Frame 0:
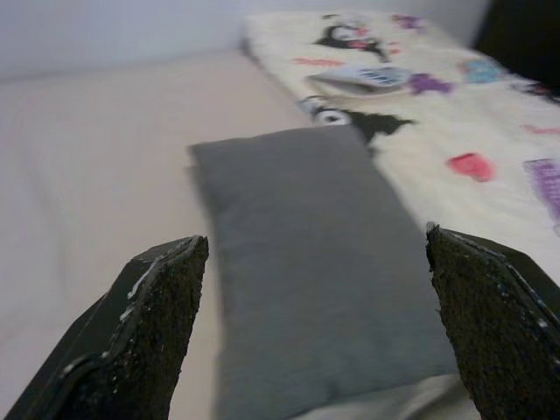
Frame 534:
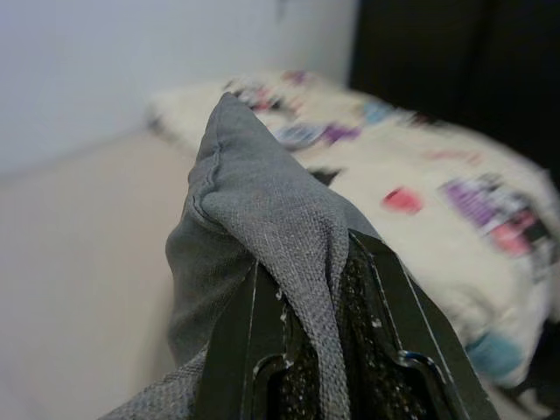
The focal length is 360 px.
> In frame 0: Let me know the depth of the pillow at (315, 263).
approx. 37.4 cm
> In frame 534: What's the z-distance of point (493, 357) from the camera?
approx. 54.0 cm
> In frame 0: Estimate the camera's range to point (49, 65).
approx. 81.8 cm
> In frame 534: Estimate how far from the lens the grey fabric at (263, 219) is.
approx. 8.9 cm
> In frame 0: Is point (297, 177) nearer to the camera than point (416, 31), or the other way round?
point (297, 177)
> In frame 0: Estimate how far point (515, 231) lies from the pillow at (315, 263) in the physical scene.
approx. 32.2 cm
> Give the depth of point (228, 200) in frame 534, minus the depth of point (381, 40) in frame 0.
-84.8 cm
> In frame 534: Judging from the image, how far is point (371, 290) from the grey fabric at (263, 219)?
approx. 3.3 cm
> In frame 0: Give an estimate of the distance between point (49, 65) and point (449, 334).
approx. 99.7 cm
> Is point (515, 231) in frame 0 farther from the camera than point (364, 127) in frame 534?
no
